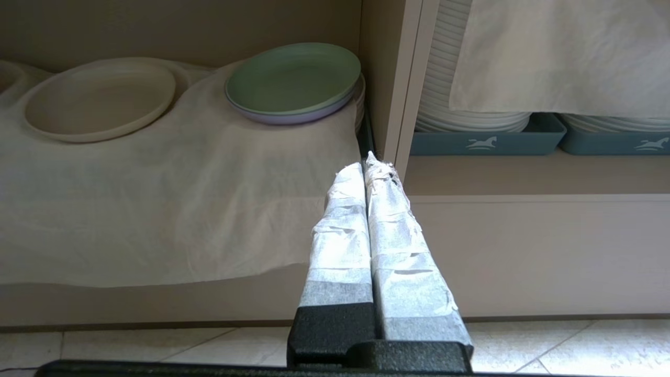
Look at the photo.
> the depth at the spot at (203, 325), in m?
Depth: 0.720 metres.
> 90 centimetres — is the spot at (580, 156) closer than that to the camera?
Yes
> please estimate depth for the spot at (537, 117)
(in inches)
20.3 inches from the camera.
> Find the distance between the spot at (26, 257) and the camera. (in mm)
The camera is 449 millimetres from the spot at (26, 257).
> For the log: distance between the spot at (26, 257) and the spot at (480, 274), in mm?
approx 686 millimetres
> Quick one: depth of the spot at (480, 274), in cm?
59.0 centimetres.
